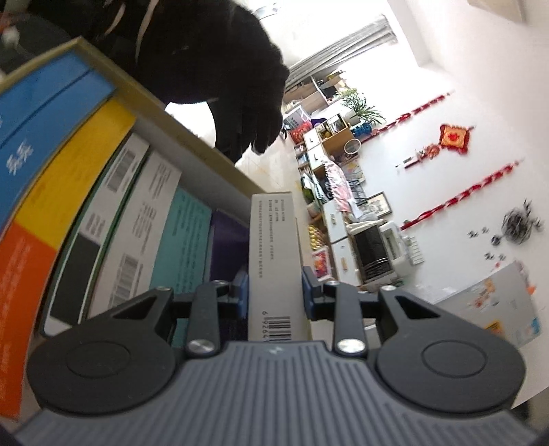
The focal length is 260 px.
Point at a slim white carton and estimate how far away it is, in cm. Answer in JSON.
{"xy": [275, 261], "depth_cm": 13.6}
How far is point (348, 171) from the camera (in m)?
2.895
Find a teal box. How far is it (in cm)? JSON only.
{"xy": [185, 240], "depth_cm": 16.5}
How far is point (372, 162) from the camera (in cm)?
275.0
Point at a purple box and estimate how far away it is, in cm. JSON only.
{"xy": [228, 247], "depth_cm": 19.5}
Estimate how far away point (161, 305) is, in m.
0.077
